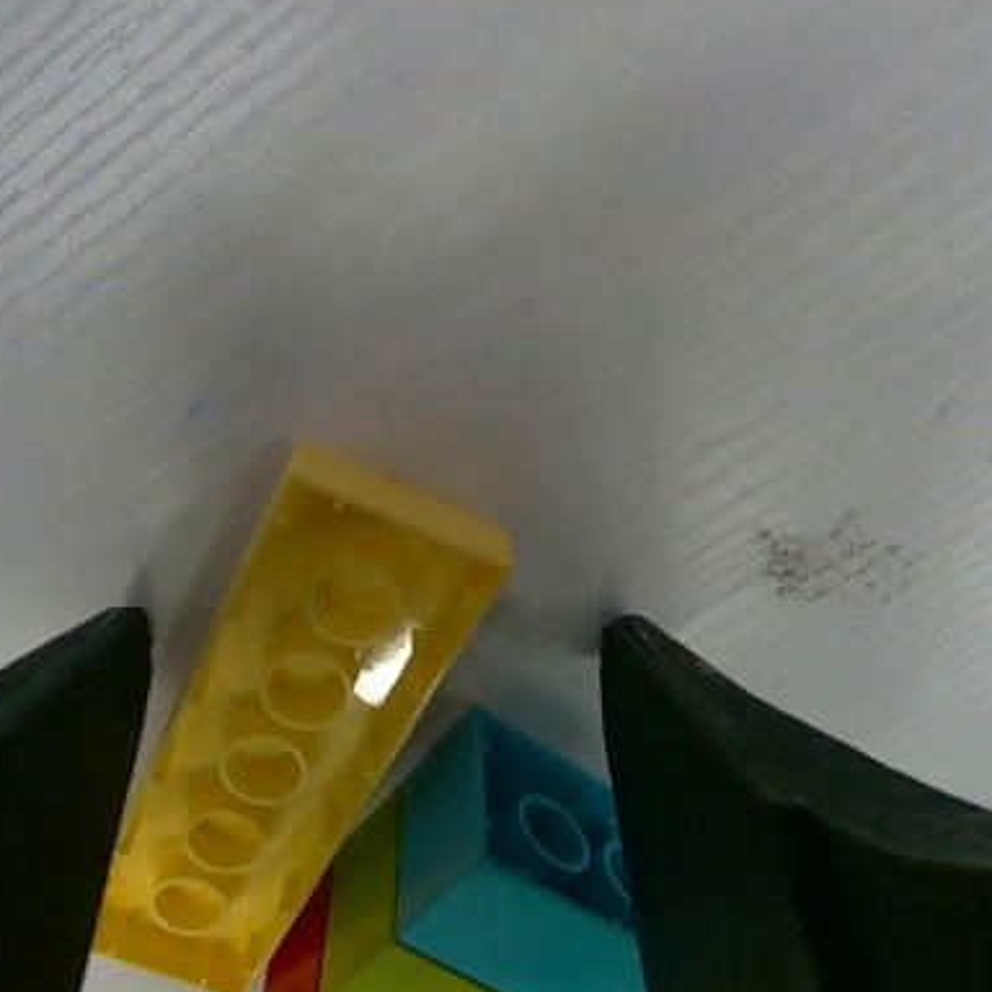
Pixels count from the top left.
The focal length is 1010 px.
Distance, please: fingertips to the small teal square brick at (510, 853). 3.8 cm
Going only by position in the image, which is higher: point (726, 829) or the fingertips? the fingertips
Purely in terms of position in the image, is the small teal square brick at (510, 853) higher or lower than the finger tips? lower
